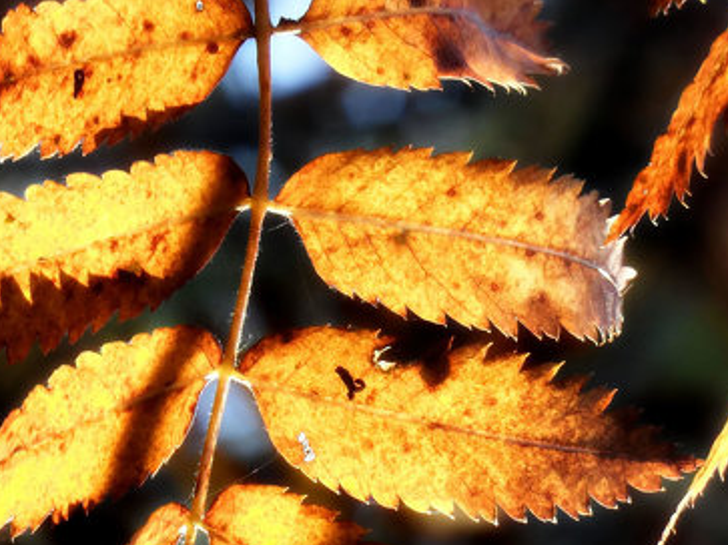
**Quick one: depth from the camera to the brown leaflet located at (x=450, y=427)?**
~174 mm

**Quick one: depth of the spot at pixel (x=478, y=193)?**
~174 mm

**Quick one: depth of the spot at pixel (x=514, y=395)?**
~171 mm

